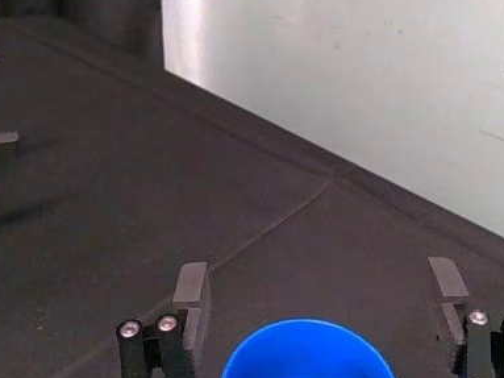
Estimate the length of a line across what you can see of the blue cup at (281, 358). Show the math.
True span ≈ 5.9 cm
Endpoints: (225, 363), (378, 351)
Apparent span = √((378 − 225)² + (363 − 351)²) = 153 px
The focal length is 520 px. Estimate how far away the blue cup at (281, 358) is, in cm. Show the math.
Depth = focal length × true span ÷ apparent span = 520 × 5.9 ÷ 153 = 20.1 cm
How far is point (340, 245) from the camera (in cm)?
40.1
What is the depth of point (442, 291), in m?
0.167
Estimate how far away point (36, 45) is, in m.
0.681
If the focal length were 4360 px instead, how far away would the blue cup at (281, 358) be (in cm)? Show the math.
Depth = focal length × true span ÷ apparent span = 4360 × 5.9 ÷ 153 = 168.1 cm
